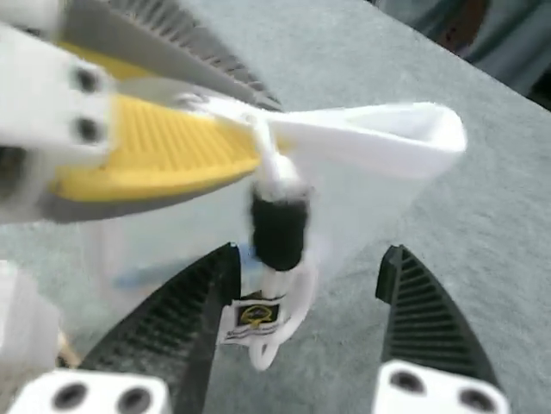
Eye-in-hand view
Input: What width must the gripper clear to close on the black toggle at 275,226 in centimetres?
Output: 1.6
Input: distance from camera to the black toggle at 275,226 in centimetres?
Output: 12.1
